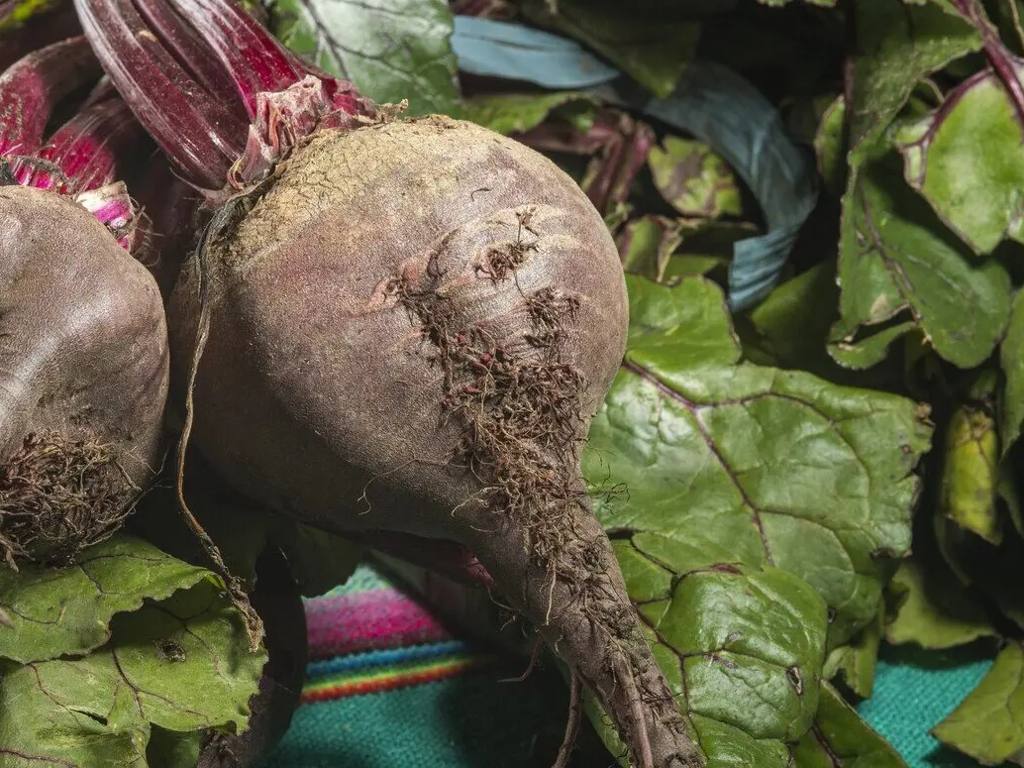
The whole beet near (433, 375) — depth?
[A] 0.216 meters [B] 0.511 meters [C] 0.332 meters [D] 0.786 meters
Answer:
C
Report the point-to-point distance between the whole beet near (433, 375) and pixel (0, 637).
[A] 0.093 meters [B] 0.025 meters [C] 0.181 meters [D] 0.048 meters
Answer:
A
distance camera pixel (179, 630)
[A] 0.177 meters [B] 0.337 meters
Answer:
B
Give me the range from the camera to pixel (37, 333).
[A] 0.317 meters [B] 0.520 meters [C] 0.852 meters [D] 1.395 meters
Answer:
A
Is pixel (0, 637) less than 0.51 meters out from the lens?
[A] Yes [B] No
Answer:
A
Check: pixel (543, 261) nearer than 0.2 meters to camera?
[A] Yes [B] No
Answer:
B
I need the actual distance from pixel (37, 333) to pixel (543, 261), not the on-screen one.
[A] 0.045 meters [B] 0.097 meters
Answer:
B
